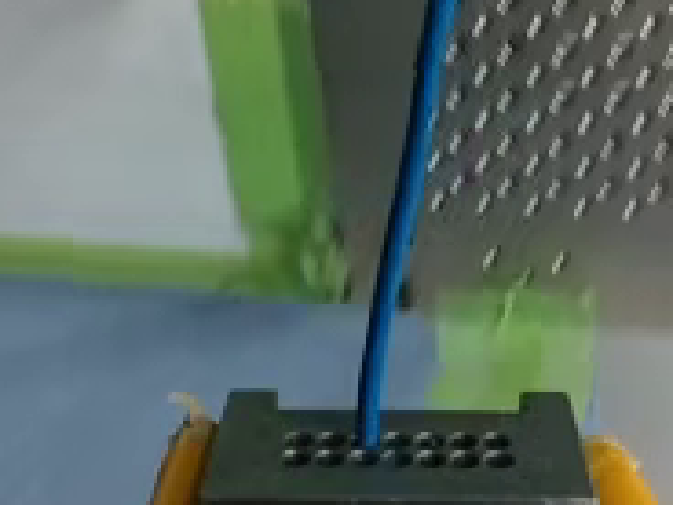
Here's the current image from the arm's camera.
In terms of distance from the camera, does point x=422, y=254 exceed point x=217, y=298? True or false?
=> false
Estimate depth: point x=352, y=75. A rough figure will do. Tell me briefly.
=> About 44 cm.
What is the true 3D distance from point x=352, y=75 to point x=550, y=34? A rough figure will do. Tell me briefly.
=> Somewhere around 8 cm.
